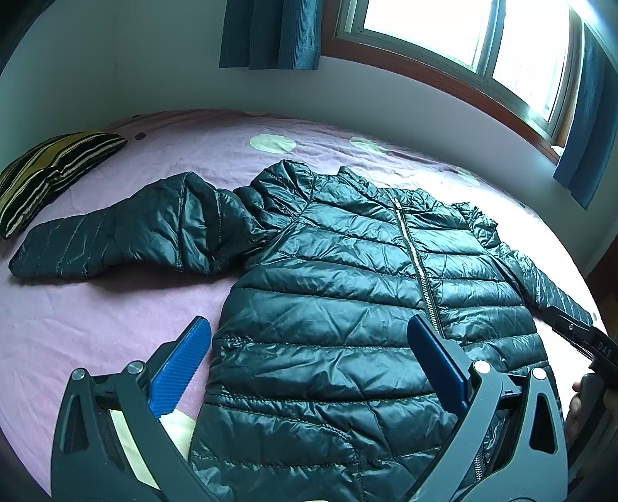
Input: Would you say pixel (352, 134) lies more than 0.35 metres from where the camera is?
Output: Yes.
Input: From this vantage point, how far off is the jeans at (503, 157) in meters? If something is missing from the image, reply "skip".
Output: skip
Input: is pixel (145, 354) closer than 0.087 metres to the camera
Output: No.
Input: Find the depth of the dark shiny quilted puffer jacket at (348, 278). I need it in meters. If something is missing from the image, reply "skip".
Output: 0.238
